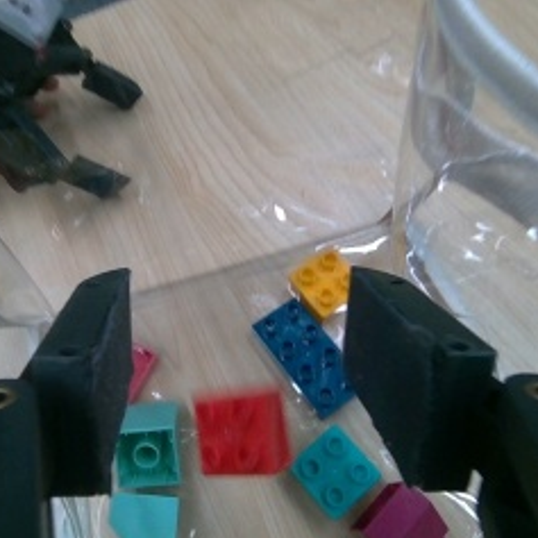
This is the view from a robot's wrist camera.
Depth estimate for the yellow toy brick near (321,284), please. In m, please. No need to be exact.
0.28m.
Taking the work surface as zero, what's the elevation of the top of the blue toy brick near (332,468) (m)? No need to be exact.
It reaches 0.02m.
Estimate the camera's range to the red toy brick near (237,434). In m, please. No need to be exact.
Approximately 0.24m.
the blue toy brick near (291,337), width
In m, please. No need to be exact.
Probably around 0.03m.
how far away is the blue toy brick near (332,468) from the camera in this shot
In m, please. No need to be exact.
0.24m or so.
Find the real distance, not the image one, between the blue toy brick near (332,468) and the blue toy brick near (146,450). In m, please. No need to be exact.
Estimated: 0.09m.
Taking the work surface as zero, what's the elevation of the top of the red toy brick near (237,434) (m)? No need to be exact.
Its top is 0.03m up.
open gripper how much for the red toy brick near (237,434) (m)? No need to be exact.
Probably around 0.04m.
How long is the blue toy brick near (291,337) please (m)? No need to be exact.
Somewhere around 0.06m.
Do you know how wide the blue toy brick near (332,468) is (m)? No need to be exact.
It's about 0.03m across.
